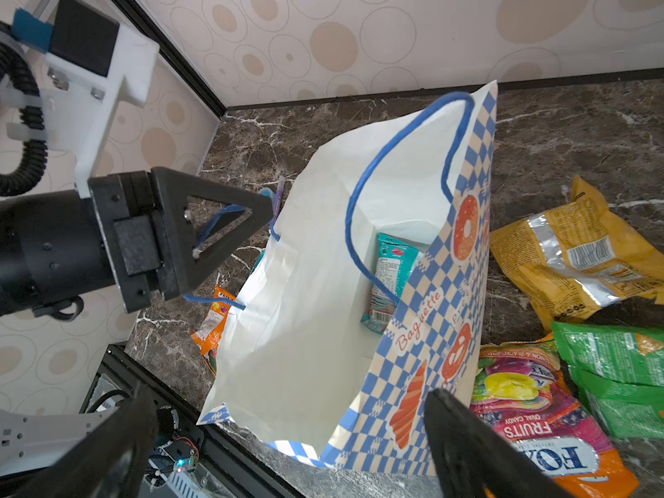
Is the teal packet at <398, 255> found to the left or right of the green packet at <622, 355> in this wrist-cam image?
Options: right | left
left
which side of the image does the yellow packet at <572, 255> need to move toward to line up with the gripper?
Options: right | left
left
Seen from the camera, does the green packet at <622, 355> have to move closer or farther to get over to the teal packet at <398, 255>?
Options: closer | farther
farther
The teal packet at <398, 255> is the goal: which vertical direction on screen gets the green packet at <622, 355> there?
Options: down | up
up
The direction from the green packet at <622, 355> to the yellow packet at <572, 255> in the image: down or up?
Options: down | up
up
